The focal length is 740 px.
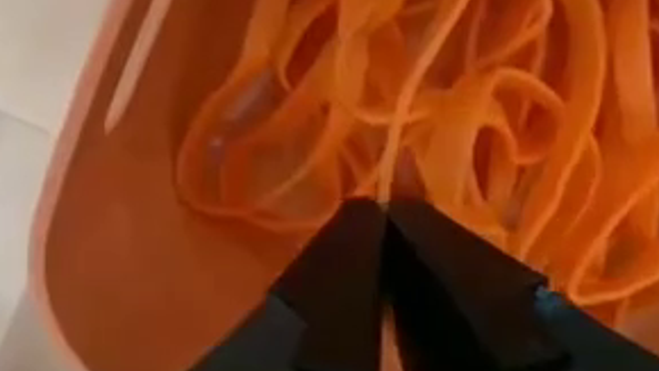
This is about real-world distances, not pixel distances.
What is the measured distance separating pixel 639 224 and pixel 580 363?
96 mm

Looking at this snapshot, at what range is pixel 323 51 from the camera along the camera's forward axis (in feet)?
0.442

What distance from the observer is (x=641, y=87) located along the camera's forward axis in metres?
0.135

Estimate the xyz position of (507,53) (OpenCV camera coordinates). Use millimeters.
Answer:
(32, -23, 130)

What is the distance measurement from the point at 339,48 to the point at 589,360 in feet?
0.250

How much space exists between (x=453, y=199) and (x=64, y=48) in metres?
0.084

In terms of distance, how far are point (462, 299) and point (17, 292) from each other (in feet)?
0.441

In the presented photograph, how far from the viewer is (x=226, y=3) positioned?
13.7 cm

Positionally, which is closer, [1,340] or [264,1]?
[264,1]

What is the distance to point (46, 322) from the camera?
10.5cm

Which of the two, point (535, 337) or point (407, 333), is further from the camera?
point (407, 333)

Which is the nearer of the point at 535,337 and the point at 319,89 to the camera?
the point at 535,337

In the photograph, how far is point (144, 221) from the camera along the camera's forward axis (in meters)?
0.135

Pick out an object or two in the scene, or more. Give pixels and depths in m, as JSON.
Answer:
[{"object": "small orange plastic basket", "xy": [110, 240], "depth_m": 0.122}]

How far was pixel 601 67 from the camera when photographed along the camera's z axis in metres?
0.132

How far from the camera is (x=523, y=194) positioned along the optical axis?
0.463 ft

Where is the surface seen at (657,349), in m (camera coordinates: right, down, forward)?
(0.074, 0.037, 0.173)

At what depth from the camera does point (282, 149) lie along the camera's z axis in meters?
0.141
